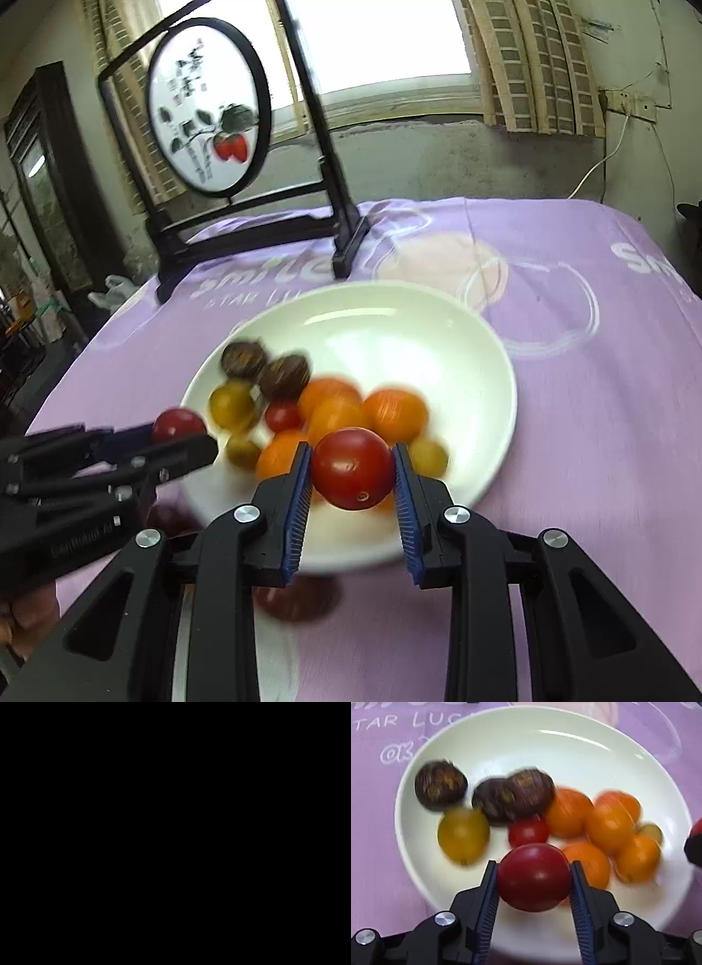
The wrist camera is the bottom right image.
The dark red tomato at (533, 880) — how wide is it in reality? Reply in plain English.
I'd estimate 3.0 centimeters.
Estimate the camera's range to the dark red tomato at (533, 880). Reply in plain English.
10.0 centimeters.
